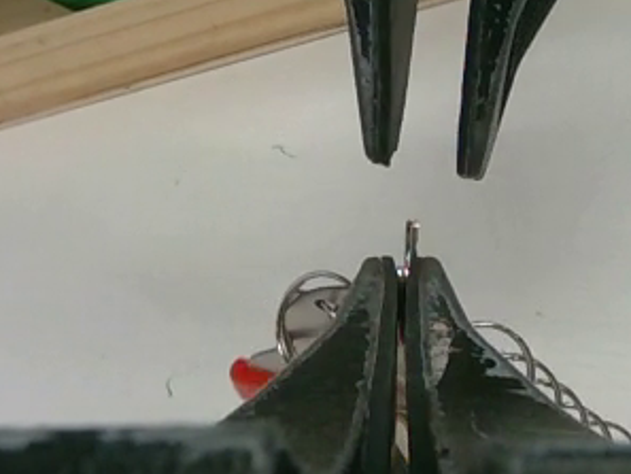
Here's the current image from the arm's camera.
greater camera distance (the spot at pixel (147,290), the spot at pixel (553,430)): spot at pixel (147,290)
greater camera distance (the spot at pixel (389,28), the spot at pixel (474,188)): spot at pixel (474,188)
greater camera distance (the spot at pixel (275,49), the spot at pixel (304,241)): spot at pixel (275,49)
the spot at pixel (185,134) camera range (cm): 46.3
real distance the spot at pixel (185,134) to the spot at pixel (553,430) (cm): 40.7
